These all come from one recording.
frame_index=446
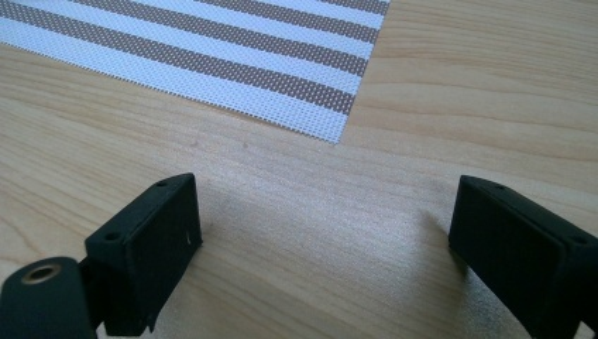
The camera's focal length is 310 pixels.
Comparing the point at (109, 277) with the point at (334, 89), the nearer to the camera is the point at (109, 277).
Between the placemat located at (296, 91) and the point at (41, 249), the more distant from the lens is the placemat located at (296, 91).
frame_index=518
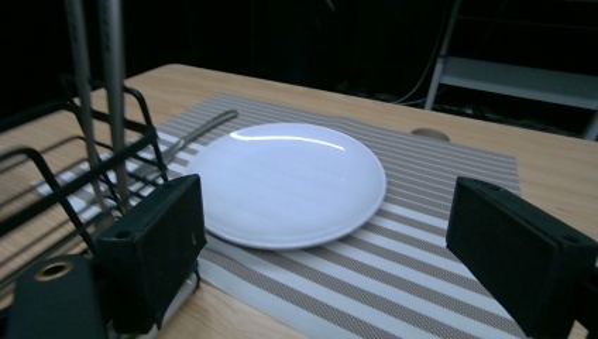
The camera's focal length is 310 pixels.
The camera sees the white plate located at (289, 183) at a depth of 318 mm.
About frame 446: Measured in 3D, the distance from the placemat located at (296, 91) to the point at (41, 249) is 107 mm.
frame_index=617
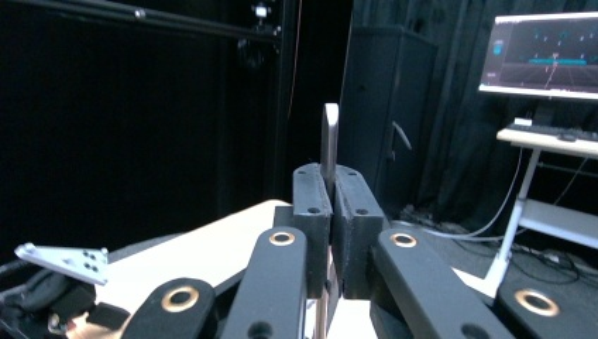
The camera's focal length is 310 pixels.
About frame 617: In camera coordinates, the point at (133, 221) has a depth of 1246 mm.
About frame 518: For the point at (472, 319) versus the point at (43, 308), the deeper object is the point at (472, 319).
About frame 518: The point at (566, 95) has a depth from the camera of 1386 mm.
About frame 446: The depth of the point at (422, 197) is 109 mm.
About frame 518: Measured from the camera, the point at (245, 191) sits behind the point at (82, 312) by 261 mm.
